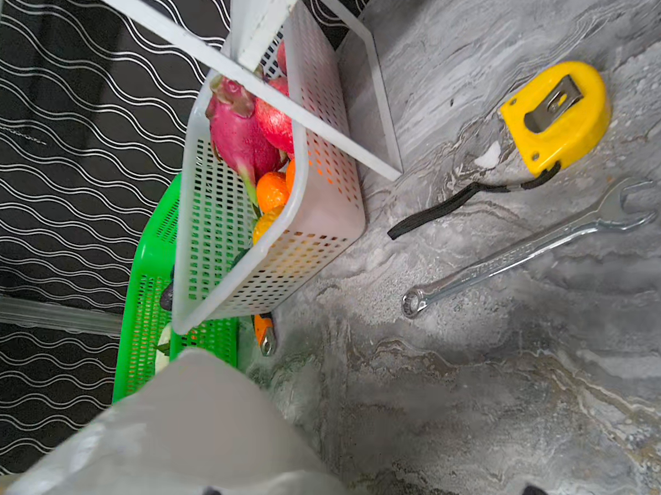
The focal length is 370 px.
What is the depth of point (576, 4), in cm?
25.2
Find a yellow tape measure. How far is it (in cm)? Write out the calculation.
Position in the image: (556, 116)
Edges: (539, 74), (582, 157)
Size in the image = √((582 − 539)² + (157 − 74)²) = 93 px
True size ≈ 5.8 cm
Depth = focal length × true size ÷ size in the image = 370 × 5.8 ÷ 93 = 23.1 cm
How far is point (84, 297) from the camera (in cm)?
80.9
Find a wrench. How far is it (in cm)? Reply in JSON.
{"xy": [604, 217], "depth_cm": 21.4}
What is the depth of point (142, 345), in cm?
63.3
